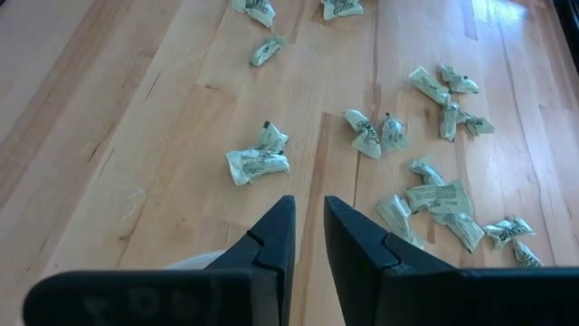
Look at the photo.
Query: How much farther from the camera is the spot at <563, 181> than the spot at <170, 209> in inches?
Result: Around 4.7 inches
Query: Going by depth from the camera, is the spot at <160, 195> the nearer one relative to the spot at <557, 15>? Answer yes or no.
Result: Yes
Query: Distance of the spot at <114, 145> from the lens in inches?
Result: Around 9.6 inches
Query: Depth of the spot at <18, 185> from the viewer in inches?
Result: Around 8.5 inches
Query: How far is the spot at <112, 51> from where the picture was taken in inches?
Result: Around 11.0 inches
